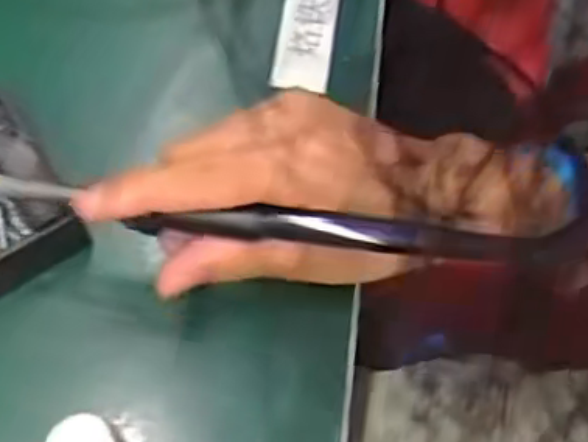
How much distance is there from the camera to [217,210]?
0.326 m

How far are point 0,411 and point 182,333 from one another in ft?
0.273

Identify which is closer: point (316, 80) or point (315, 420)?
point (315, 420)

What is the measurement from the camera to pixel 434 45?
684 millimetres

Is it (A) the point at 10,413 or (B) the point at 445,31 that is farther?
(B) the point at 445,31

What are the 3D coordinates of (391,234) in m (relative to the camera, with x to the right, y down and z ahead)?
(0.035, 0.005, 0.327)

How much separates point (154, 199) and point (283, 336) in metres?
0.101

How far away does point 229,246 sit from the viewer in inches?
13.12

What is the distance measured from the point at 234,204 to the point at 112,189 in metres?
0.044

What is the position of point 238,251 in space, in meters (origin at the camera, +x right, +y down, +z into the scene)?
(-0.020, 0.011, 0.334)

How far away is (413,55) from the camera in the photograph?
68.6 centimetres

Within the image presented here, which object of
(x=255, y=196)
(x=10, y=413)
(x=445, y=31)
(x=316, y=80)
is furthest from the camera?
(x=445, y=31)

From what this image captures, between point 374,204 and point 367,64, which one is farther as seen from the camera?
point 367,64

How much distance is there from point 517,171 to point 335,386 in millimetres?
121

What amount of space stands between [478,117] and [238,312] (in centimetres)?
39.3

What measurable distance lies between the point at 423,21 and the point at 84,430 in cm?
44.1

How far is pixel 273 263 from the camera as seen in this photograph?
13.41 inches

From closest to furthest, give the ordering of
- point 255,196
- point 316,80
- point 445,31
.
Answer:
point 255,196 → point 316,80 → point 445,31

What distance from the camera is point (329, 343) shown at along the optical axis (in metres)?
0.387

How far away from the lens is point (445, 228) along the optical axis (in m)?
0.329

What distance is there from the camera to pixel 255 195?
1.063 feet

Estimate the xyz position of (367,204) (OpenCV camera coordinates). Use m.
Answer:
(0.027, -0.006, 0.328)

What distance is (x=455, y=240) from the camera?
32.9 cm
